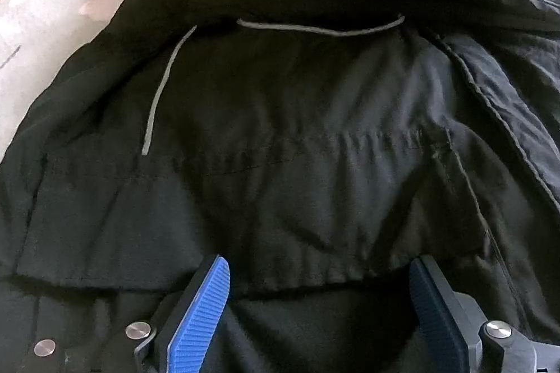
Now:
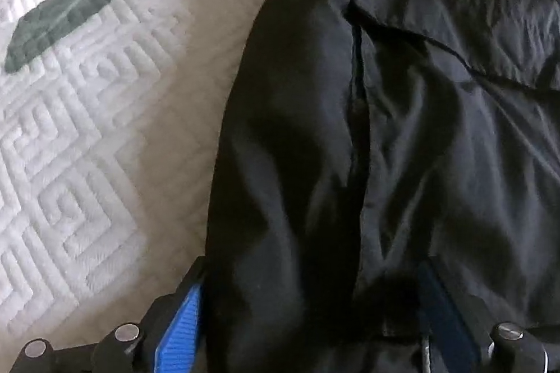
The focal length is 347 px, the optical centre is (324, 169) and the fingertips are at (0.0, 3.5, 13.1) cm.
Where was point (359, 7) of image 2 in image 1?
[26, 275]
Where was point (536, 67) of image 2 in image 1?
[365, 227]
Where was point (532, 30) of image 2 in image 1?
[362, 148]
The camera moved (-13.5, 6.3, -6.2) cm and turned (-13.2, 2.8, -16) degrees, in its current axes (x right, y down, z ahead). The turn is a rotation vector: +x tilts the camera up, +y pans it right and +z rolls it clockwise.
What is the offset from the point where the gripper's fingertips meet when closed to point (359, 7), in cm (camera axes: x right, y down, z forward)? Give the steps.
Match in image 1: (26, 275)
Lens distortion: too large to triangulate
Depth by eye: about 14.9 cm
Right of the camera: about 1.7 cm
Down from the camera: about -7.6 cm
Offset = (right, down, depth) - fingertips = (1.7, -7.6, 14.9) - (0.0, 3.5, 13.1) = (1.7, -11.1, 1.8) cm
Between the fingers? no
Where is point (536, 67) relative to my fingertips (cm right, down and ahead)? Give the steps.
Match in image 1: (365, 227)
Lens distortion: too large to triangulate
Depth by eye: about 19.1 cm
Right of the camera: about 14.0 cm
Down from the camera: about -6.8 cm
Offset = (right, down, depth) - fingertips = (14.0, -6.8, 19.1) - (0.0, 3.5, 13.1) = (14.0, -10.3, 6.0) cm
Between the fingers? no
